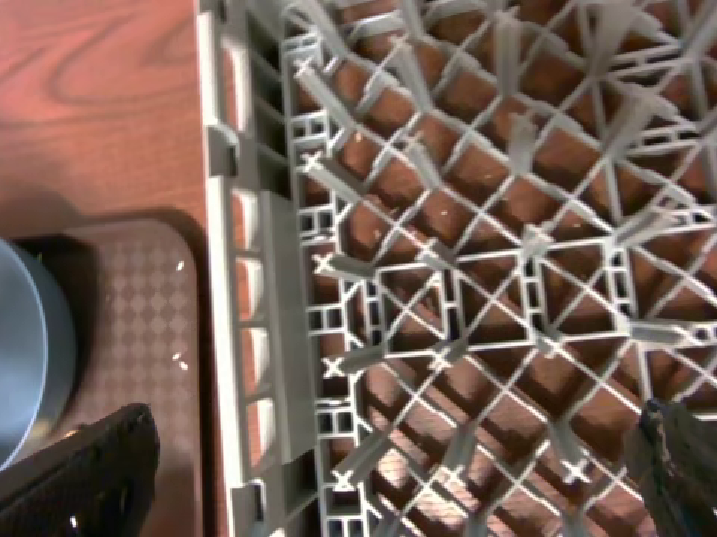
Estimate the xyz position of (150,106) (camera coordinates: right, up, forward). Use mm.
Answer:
(-168, 132, 401)

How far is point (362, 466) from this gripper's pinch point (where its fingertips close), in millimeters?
172

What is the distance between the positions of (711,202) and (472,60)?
165 mm

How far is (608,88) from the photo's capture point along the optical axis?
28.5 cm

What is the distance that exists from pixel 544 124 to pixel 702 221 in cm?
10.7

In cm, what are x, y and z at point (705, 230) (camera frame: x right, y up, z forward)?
(19.8, 2.2, 26.3)

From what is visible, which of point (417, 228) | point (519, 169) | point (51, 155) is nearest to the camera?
point (519, 169)

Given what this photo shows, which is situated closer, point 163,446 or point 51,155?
point 163,446

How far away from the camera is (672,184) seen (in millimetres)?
263

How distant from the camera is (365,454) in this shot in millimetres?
262

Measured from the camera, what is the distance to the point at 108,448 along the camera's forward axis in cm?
8.2

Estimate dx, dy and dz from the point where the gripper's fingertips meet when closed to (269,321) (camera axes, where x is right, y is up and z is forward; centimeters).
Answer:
(-5.6, 0.4, 19.1)

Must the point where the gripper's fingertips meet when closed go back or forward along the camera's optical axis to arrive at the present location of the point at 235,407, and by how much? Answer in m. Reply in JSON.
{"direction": "forward", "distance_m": 0.151}

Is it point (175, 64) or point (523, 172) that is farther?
point (175, 64)

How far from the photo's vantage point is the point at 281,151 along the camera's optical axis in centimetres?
34.0

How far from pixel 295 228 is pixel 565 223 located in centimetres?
17.4

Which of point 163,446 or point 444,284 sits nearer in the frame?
point 444,284

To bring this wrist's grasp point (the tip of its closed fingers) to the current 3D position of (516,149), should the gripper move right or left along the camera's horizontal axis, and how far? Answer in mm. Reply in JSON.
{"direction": "right", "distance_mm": 76}

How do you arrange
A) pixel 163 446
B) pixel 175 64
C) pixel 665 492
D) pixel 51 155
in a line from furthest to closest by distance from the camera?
pixel 51 155, pixel 175 64, pixel 163 446, pixel 665 492

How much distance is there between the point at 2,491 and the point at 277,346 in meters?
0.226

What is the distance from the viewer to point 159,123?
39.7 centimetres

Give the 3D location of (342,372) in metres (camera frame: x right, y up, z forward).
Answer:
(-0.007, -0.053, 0.248)

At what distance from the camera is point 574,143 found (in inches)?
11.51

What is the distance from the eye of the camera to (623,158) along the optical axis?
27.6cm

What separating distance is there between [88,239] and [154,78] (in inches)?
5.56

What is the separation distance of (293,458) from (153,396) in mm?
146

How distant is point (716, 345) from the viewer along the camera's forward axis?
0.835 ft
